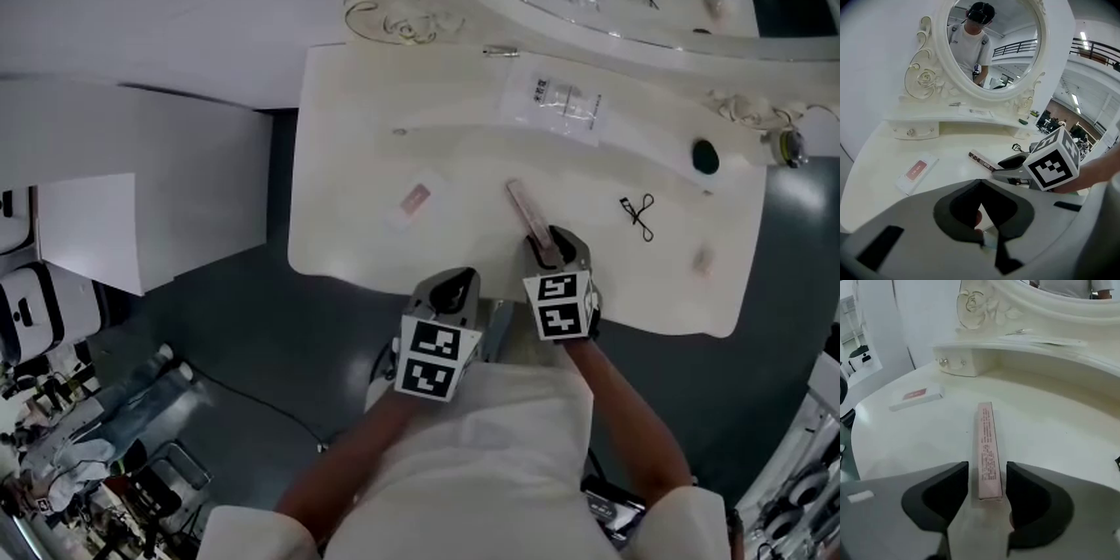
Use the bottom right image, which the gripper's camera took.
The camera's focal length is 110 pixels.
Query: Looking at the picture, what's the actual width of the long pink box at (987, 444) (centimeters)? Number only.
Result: 2.2
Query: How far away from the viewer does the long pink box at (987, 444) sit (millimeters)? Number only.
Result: 115
